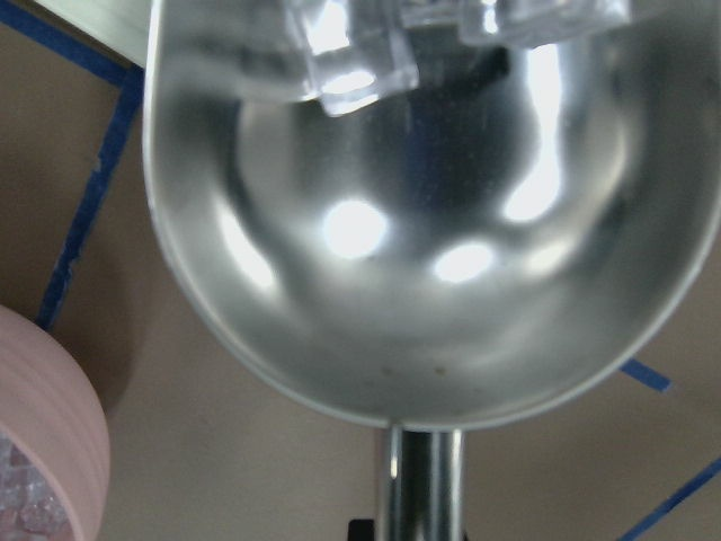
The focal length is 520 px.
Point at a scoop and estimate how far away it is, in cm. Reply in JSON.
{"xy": [383, 283], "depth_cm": 11.8}
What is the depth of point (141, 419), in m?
0.319
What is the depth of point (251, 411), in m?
0.314
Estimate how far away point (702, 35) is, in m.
0.101
